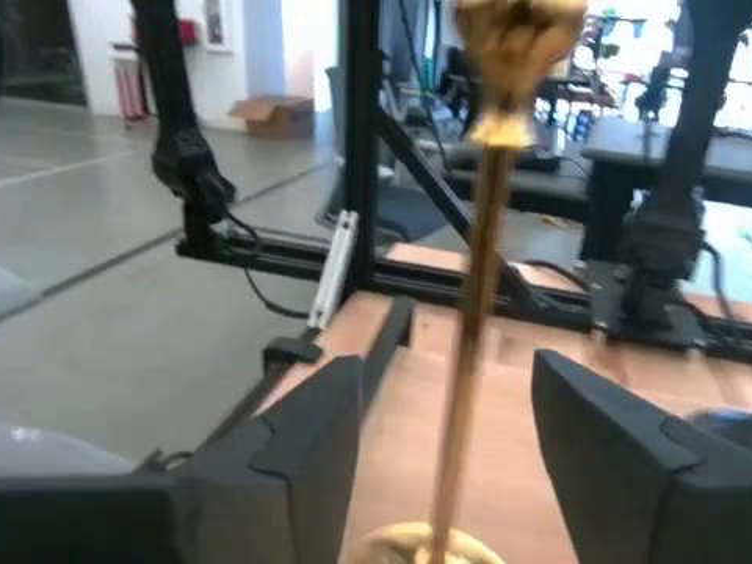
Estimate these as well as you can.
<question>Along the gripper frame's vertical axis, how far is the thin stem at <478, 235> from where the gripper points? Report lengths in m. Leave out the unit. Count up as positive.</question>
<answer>0.028</answer>
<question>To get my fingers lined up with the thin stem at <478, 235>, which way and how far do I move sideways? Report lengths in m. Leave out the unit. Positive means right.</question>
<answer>0.005</answer>
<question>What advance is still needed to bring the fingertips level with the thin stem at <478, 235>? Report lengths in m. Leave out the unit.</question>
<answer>0.006</answer>
